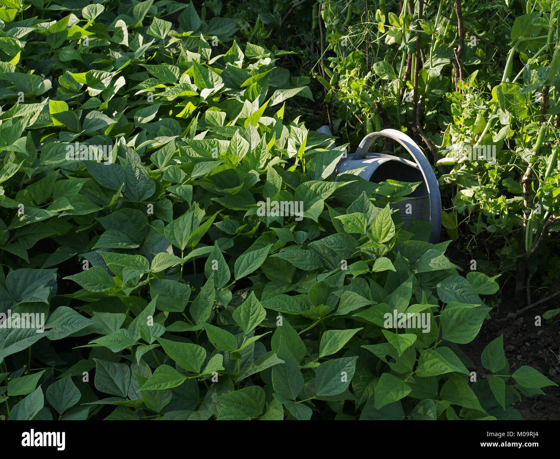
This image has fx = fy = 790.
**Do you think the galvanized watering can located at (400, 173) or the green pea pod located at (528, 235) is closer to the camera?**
Looks like the green pea pod.

